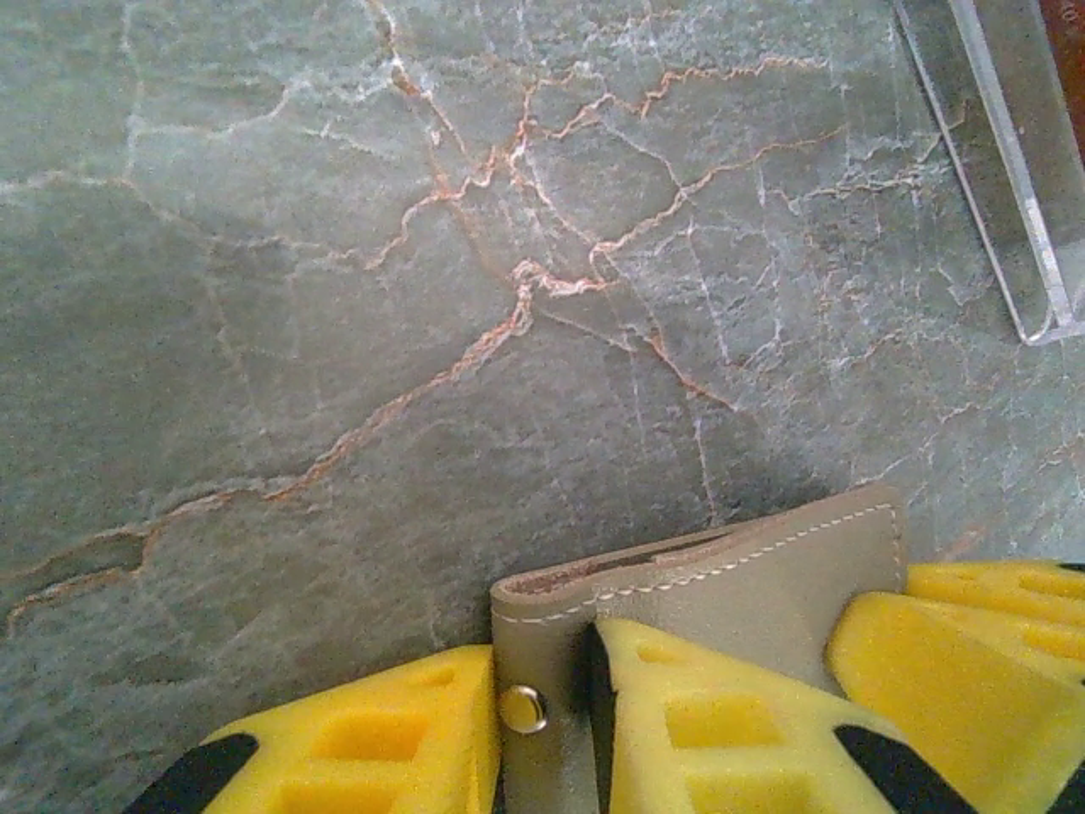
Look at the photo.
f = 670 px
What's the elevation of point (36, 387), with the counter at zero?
It's 0.0 centimetres up.
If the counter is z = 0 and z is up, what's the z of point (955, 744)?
It's 3.4 centimetres up.
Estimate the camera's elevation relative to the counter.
The camera is at 7.9 centimetres.
